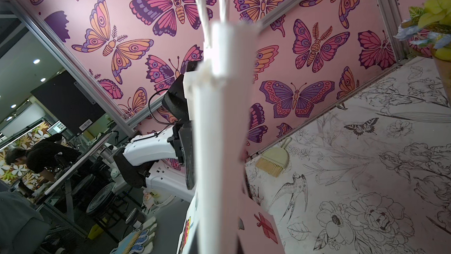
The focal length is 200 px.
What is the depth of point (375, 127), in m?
0.570
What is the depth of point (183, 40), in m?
0.705
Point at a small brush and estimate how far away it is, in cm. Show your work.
Pixel: (272, 157)
Edge pixels: (270, 148), (287, 165)
Size in pixels = √((287 - 270)² + (165 - 148)²) = 24 px
Real size ≈ 9.2 cm
Depth = focal length · real size / size in pixels = 200 · 9.2 / 24 = 76.7 cm
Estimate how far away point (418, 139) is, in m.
0.479
